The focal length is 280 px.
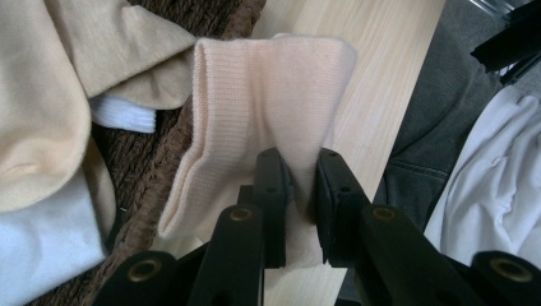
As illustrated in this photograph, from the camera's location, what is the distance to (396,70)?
25.4 cm

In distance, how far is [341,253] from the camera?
0.08 meters

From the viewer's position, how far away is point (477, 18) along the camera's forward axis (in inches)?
43.50

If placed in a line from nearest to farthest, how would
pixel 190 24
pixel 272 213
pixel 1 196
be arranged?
pixel 272 213 < pixel 1 196 < pixel 190 24

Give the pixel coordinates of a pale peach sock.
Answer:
[268, 82]

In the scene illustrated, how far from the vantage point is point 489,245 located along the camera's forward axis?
0.28 meters

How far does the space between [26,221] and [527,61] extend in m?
1.50

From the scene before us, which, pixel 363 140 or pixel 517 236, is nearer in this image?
pixel 363 140

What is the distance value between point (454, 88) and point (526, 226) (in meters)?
0.17

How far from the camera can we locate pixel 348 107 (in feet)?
0.79

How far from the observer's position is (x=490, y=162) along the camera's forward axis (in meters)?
0.31

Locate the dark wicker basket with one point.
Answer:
(160, 166)

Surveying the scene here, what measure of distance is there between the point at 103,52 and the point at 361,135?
0.20 metres

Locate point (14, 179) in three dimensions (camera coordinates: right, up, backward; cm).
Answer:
(-13.9, -1.4, -14.9)

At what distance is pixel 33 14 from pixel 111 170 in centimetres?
9.7

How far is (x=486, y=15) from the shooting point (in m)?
1.12

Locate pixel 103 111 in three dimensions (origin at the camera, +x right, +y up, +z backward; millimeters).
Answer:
(-105, 26, -174)

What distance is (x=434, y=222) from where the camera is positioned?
0.32 m

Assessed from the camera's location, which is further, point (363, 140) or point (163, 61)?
point (363, 140)
